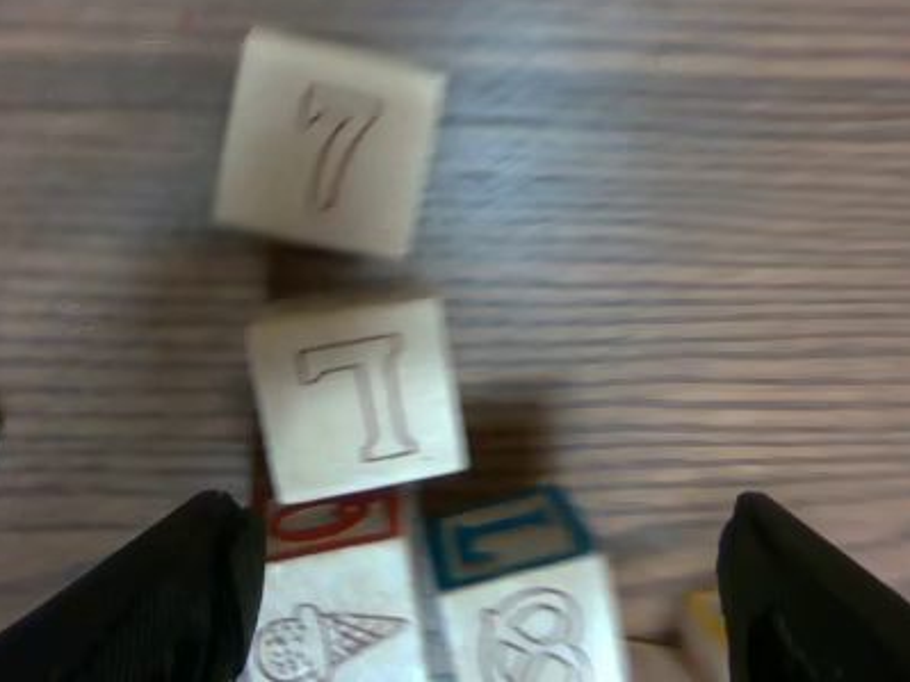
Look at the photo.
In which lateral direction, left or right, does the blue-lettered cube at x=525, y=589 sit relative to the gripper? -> right
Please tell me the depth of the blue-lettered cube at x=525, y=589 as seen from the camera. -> 12.6 centimetres
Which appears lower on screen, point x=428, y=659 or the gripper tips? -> point x=428, y=659
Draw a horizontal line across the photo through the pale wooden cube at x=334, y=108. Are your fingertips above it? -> no
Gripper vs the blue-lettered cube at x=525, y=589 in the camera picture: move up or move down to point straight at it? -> down
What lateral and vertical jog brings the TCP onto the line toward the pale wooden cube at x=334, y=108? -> left by 1.9 centimetres, up by 4.5 centimetres
